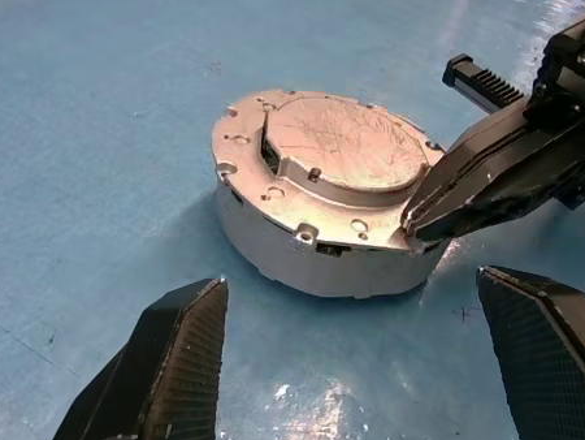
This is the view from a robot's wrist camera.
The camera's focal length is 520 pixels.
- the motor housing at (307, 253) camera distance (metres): 0.163
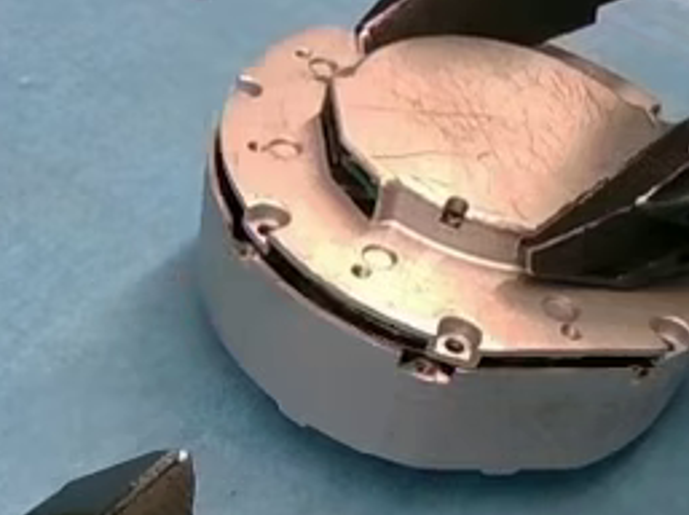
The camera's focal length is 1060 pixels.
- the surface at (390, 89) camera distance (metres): 0.179
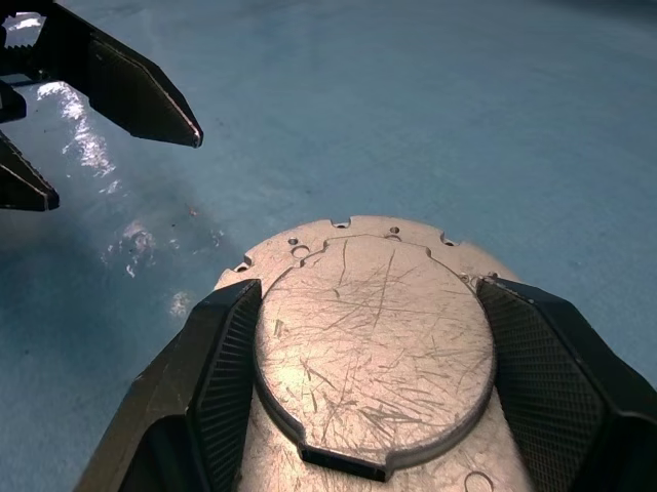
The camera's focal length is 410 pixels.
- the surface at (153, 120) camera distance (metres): 0.147
